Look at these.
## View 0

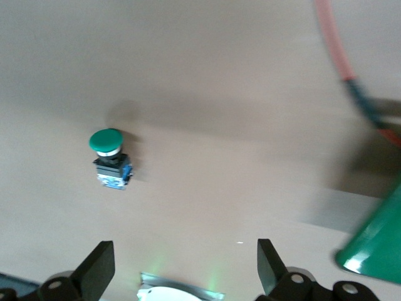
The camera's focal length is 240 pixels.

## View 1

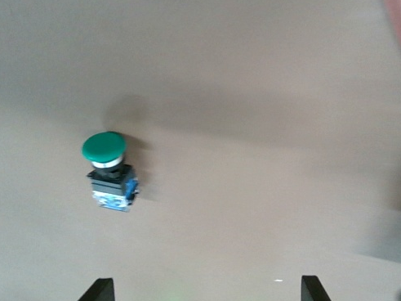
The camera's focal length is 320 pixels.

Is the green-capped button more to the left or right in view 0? left
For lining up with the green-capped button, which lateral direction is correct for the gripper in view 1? left
